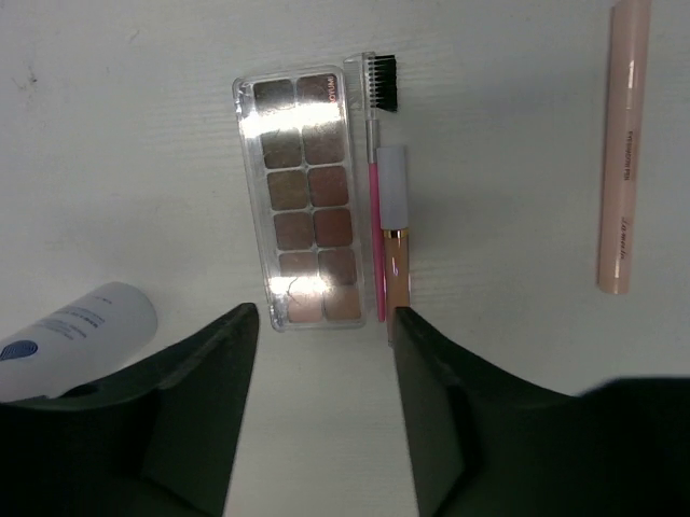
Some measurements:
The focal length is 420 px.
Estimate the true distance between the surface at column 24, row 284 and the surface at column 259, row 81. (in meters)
Approximately 0.187 meters.

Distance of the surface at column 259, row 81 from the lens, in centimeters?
The camera is 19.8 centimeters from the surface at column 259, row 81.

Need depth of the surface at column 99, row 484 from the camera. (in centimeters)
6.0 centimeters or so.

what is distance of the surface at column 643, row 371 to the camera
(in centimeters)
It's about 22.7 centimeters away.

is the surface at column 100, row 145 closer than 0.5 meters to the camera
Yep

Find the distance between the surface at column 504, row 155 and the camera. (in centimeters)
Around 20.0 centimeters.

